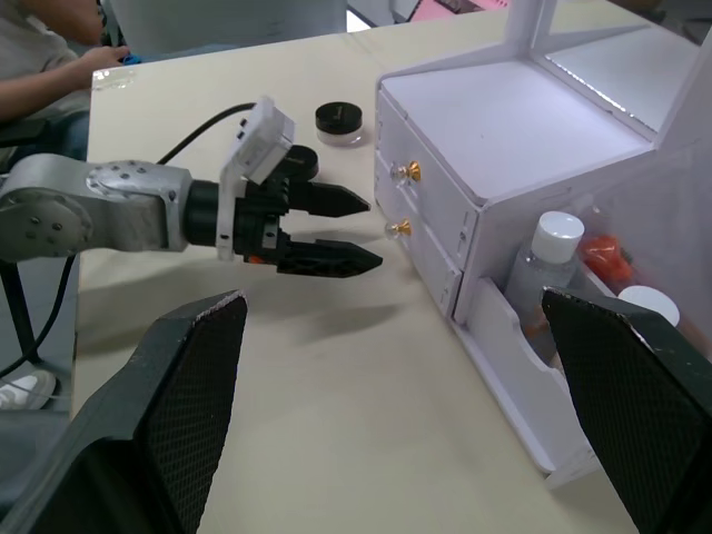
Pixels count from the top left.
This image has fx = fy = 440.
Point column 102, row 304 is it farther from camera than point column 257, row 216?
Answer:
yes
how about point column 236, row 225, is it farther than 20 inches from the camera
Answer:
no
Depth reading at point column 609, row 268? (Unit: inches) Just the number.
Answer:
11
How far away does point column 526, row 141 sit from the point where this was shot? (Unit: inches) Just the number.
Answer:
10
